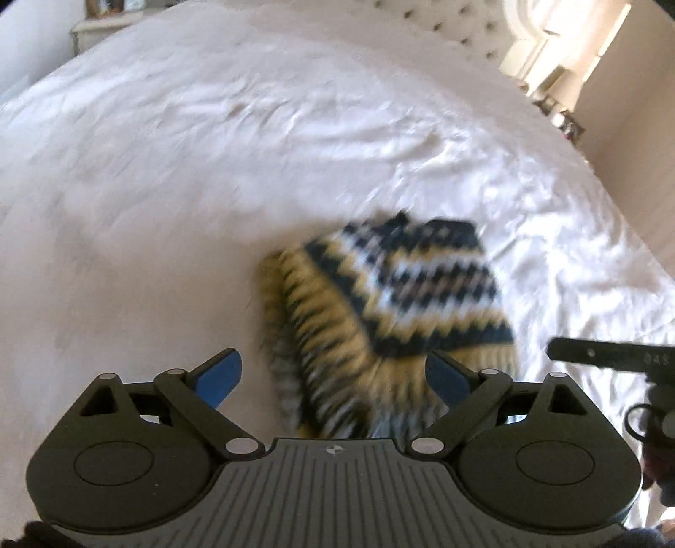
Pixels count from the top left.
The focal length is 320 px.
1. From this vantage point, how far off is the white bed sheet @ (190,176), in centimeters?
It's 28.5 centimetres away.
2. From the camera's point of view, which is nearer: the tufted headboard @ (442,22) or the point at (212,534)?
Pretty sure it's the point at (212,534).
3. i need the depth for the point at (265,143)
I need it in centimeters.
That's 34.9 centimetres.
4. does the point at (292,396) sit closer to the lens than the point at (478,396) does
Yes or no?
No
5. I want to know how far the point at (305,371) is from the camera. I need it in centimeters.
It's roughly 21.4 centimetres from the lens.
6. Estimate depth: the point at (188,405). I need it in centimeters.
Its depth is about 7.4 centimetres.
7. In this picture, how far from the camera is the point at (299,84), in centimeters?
Close to 47.9 centimetres.
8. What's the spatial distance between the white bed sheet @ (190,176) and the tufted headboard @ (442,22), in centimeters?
Around 156.4 centimetres.
